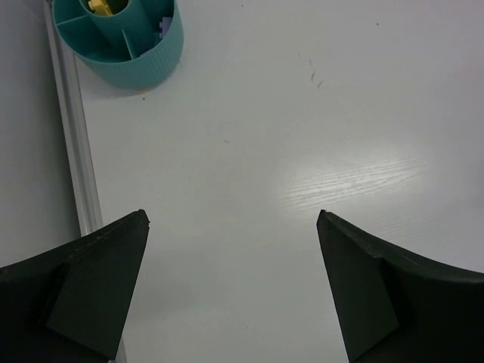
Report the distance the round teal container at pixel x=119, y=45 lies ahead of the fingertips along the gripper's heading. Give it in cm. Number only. 30.6
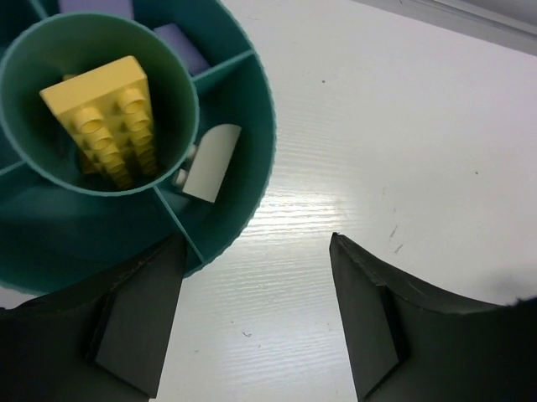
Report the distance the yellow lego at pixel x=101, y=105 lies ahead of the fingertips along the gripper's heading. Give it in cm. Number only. 1.7
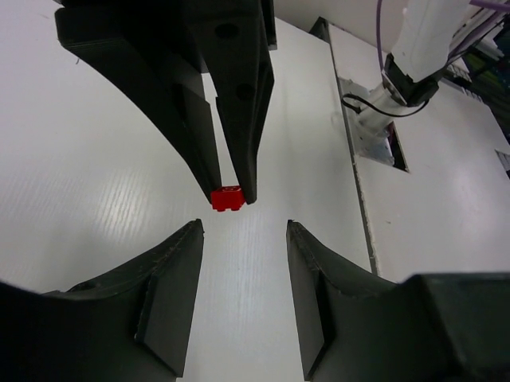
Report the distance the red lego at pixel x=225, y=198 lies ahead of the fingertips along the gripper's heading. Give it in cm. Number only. 2.5
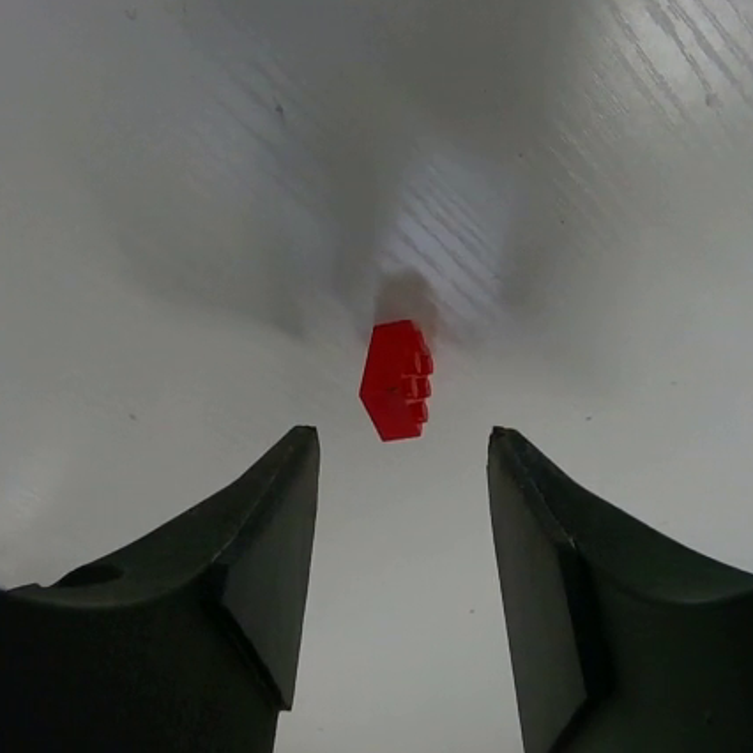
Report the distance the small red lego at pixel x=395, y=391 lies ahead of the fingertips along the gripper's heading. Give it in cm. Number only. 0.9
